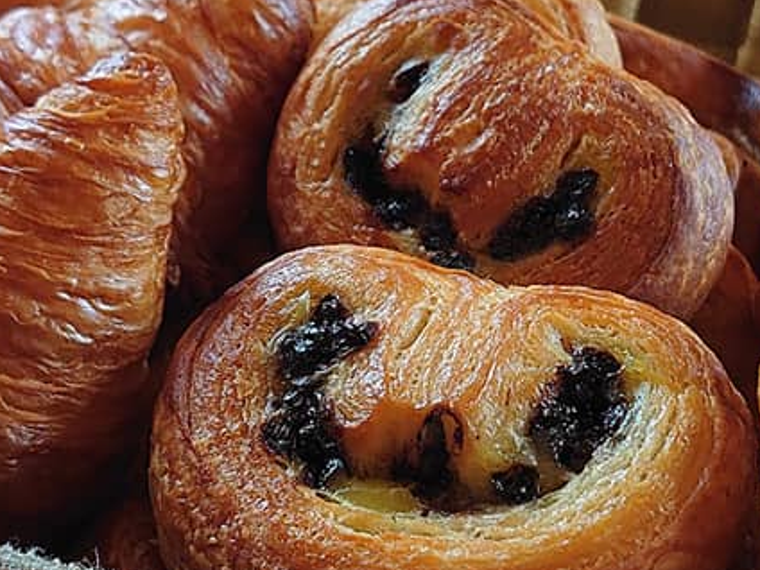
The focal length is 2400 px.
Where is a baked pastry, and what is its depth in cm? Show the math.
Position in the image: (452, 466)
Edge pixels: (156, 418), (742, 515)
Size in pixels = √((742 − 156)² + (515 − 418)²) = 594 px
True size ≈ 7.2 cm
Distance from the camera = focal length × true size / size in pixels = 2400 × 7.2 / 594 = 29.1 cm
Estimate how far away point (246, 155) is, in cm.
34.6
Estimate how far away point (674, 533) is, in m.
0.282
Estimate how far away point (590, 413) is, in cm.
29.5
